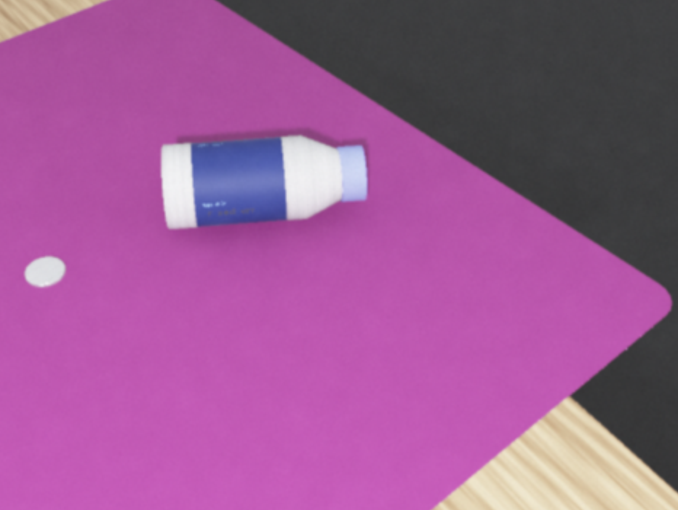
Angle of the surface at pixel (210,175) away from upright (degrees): 51 deg
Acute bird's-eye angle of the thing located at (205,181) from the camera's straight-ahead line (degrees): 84 deg
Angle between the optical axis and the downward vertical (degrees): 46 deg
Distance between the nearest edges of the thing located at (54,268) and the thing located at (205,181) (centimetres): 5.7 cm
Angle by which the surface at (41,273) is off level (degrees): 0 deg
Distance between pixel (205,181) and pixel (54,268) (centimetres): 9.2 cm
